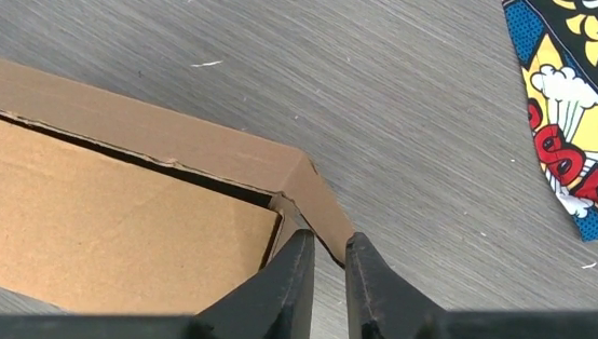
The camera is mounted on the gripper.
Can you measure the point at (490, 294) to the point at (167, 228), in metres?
I'd say 0.268 m.
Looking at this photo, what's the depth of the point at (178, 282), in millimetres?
183 mm from the camera.
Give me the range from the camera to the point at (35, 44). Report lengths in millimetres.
388 mm.
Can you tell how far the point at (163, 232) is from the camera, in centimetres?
Roughly 18.6 cm from the viewpoint.
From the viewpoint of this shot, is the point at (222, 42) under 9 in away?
Nope.
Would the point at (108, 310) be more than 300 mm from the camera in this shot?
Nope.
